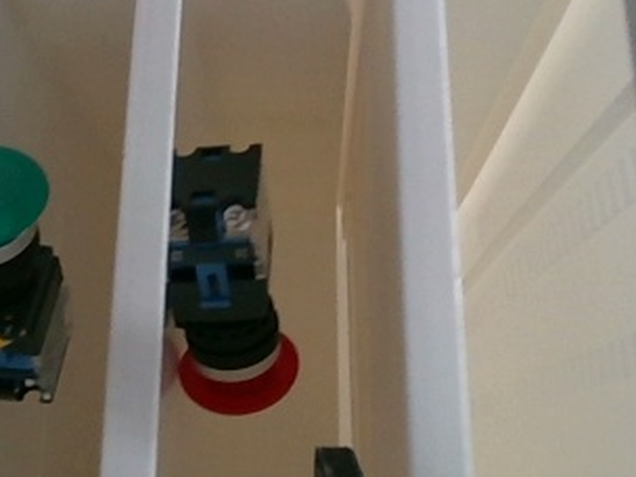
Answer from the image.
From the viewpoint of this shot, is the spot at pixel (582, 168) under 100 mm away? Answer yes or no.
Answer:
No
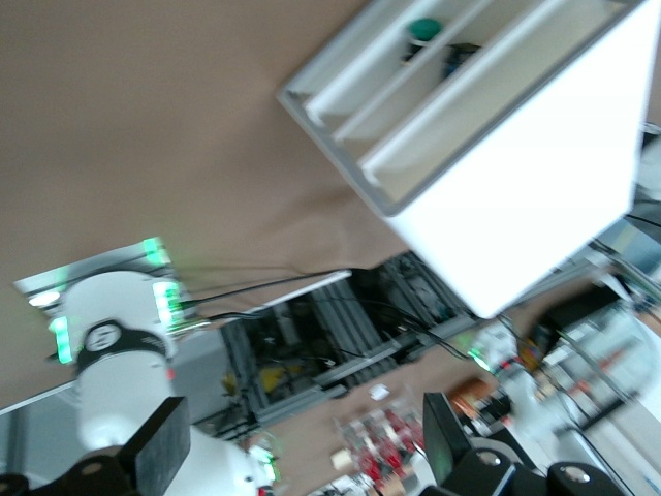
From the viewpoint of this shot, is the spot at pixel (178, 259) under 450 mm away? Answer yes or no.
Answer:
No
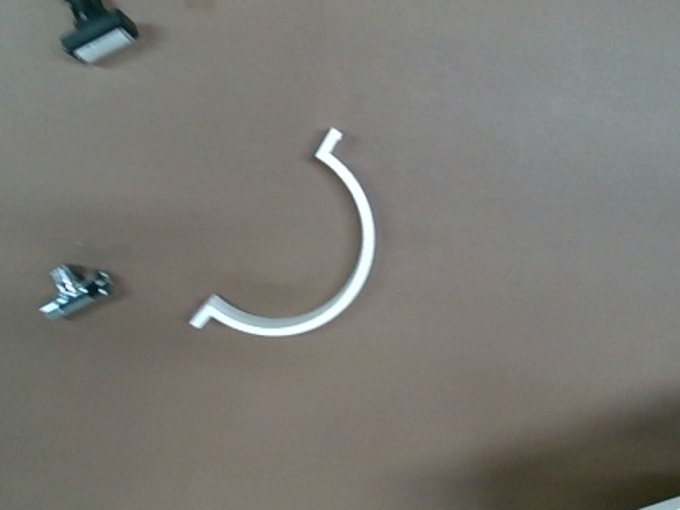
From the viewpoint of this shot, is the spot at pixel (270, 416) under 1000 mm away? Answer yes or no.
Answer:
Yes
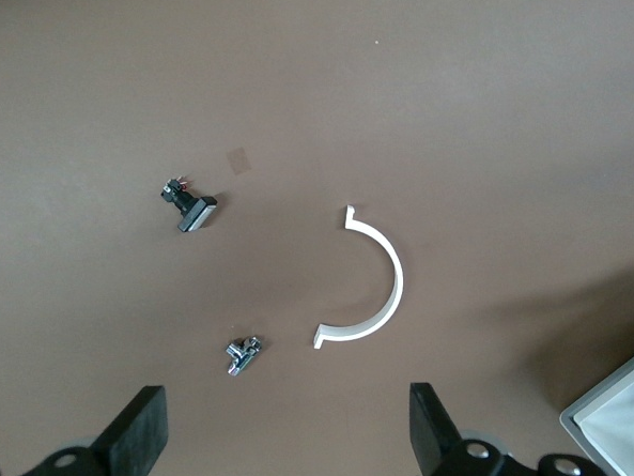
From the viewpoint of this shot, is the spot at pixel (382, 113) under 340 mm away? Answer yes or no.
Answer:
No
